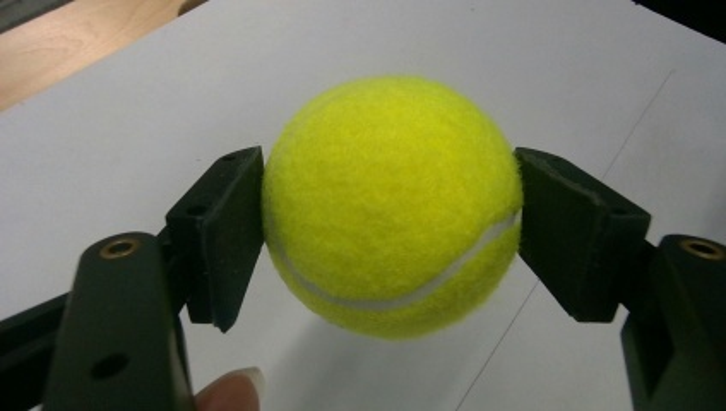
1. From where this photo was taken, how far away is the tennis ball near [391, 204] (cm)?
6 cm.
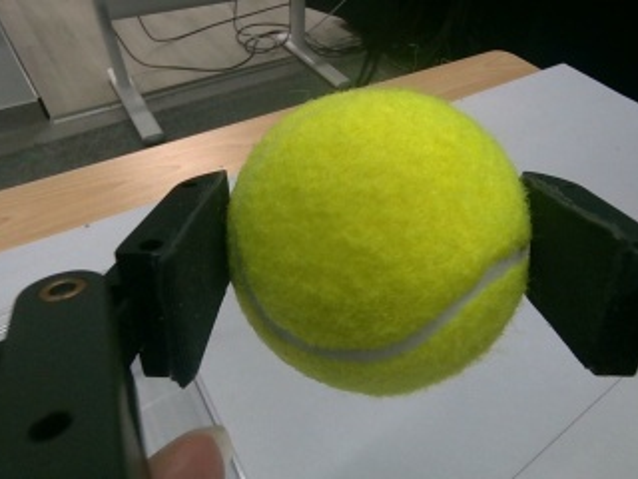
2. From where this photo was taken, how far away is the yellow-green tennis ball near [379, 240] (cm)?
6 cm.
